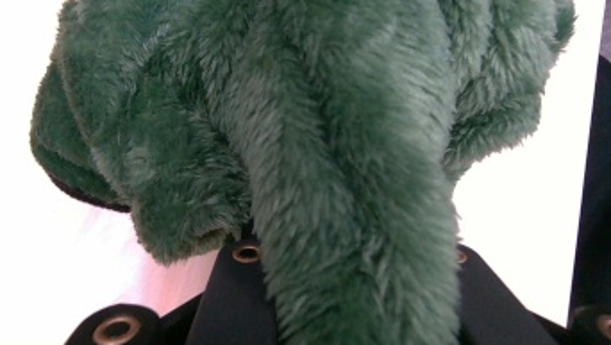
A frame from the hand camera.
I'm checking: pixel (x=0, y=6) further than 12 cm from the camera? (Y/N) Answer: Y
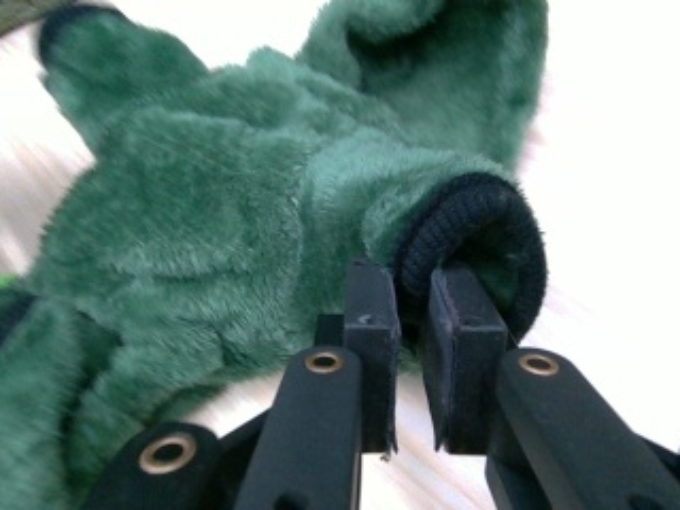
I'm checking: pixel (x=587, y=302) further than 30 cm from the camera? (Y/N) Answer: N
